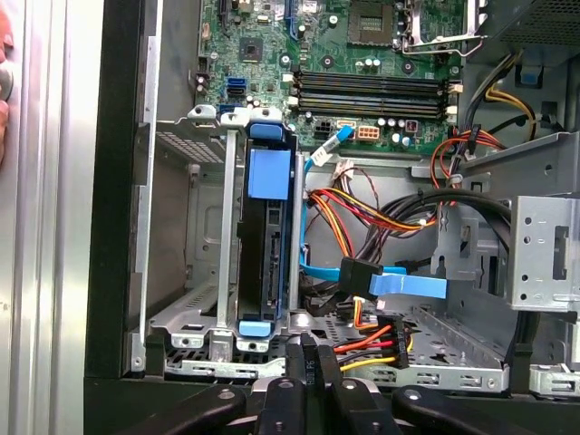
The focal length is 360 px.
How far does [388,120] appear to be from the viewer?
324mm

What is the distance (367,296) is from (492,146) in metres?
0.225

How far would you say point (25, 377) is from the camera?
19.9 centimetres

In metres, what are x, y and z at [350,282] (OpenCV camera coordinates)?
(0.024, 0.024, 0.144)

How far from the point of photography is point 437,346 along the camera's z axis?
9.68 inches

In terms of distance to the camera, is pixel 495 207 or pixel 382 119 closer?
pixel 495 207

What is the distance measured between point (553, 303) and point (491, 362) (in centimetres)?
4.7

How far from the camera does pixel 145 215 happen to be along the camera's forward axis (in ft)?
0.601

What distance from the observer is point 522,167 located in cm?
23.7

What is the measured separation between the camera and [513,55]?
1.048 feet

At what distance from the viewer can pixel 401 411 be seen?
10.4 centimetres

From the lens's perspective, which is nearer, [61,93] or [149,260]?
[149,260]

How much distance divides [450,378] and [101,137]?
21.4 centimetres

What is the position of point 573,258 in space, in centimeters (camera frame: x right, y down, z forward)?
(15.1, 1.9, 18.9)

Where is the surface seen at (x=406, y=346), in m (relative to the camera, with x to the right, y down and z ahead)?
(0.056, 0.060, 0.172)

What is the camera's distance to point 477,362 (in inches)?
8.56

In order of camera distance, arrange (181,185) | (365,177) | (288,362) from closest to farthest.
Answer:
(288,362), (181,185), (365,177)

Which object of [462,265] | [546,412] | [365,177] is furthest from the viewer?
[365,177]

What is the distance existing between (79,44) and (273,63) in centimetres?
19.7

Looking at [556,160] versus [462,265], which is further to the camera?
[462,265]

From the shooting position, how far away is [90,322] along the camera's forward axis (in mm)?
176

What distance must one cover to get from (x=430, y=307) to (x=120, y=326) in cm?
28.4

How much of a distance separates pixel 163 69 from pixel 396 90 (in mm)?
203
